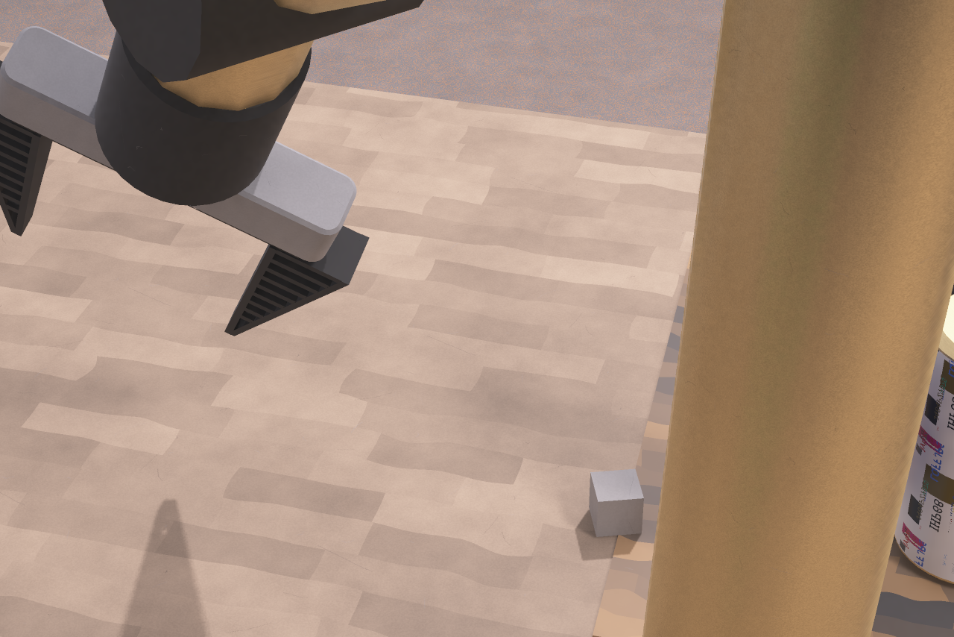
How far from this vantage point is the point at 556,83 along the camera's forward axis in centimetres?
282.1

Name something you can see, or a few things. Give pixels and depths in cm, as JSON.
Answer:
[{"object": "block", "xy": [616, 503], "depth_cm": 84.0}]

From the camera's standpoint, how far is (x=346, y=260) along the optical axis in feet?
2.544

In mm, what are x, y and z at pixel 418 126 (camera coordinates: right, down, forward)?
(-37, -121, 1171)

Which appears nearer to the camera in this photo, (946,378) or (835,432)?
(835,432)

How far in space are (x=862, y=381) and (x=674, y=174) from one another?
69.1cm

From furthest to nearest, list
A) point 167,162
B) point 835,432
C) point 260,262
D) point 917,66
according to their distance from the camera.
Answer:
point 260,262 → point 167,162 → point 835,432 → point 917,66

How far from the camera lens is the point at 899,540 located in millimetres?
837

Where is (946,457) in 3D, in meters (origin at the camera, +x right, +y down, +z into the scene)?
(0.199, 0.059, 0.787)

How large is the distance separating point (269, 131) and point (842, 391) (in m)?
0.307

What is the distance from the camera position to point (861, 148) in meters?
0.397

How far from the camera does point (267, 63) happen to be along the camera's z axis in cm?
63.3

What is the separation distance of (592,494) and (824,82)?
0.479 meters

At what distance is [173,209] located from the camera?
3.574 feet

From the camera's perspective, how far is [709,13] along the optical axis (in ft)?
9.917

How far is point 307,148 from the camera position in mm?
1148

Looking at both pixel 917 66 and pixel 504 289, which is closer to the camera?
pixel 917 66

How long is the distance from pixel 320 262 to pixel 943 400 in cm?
26.7
